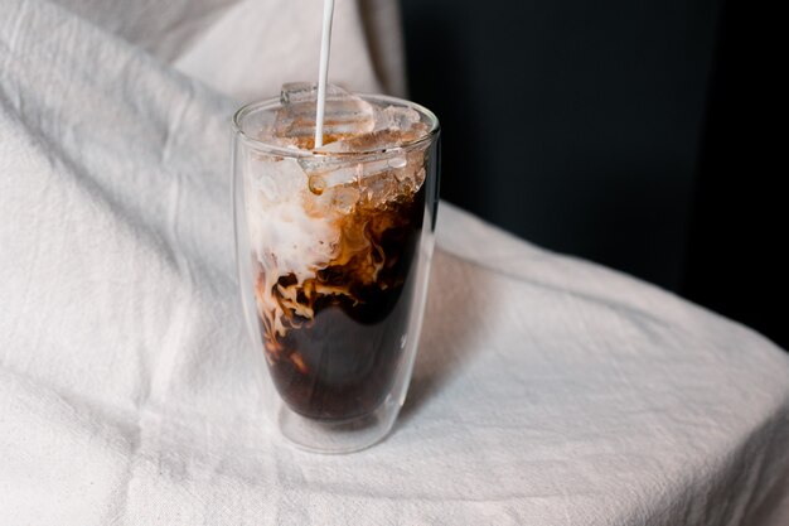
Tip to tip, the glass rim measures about 8 cm.
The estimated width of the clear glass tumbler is 8 cm.
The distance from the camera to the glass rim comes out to 56 cm.
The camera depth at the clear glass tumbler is 59 cm.
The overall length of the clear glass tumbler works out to 15 cm.
